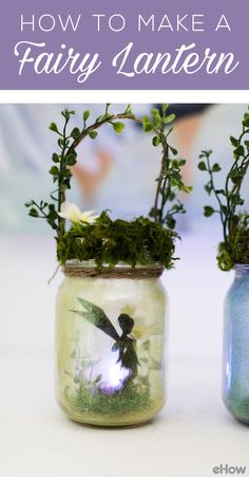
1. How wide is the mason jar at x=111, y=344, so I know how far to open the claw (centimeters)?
About 7.9 cm.
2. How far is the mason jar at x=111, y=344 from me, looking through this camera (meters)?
About 0.770 m.
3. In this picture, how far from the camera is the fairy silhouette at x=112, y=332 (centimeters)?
About 77.0 cm.
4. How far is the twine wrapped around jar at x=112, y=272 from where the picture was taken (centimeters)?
About 77.7 cm.
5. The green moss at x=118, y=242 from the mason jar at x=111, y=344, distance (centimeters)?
About 7.4 cm.
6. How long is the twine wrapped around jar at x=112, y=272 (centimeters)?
About 7.4 cm.
